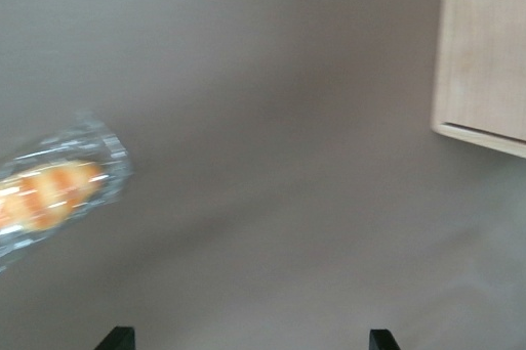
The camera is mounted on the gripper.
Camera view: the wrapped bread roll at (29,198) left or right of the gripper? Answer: left
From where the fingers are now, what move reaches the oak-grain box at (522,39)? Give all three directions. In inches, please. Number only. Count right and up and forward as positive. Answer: (+11.1, +6.6, +11.8)
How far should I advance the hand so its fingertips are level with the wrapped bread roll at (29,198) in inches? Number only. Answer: 9.5
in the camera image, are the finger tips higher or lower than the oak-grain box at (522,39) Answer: lower
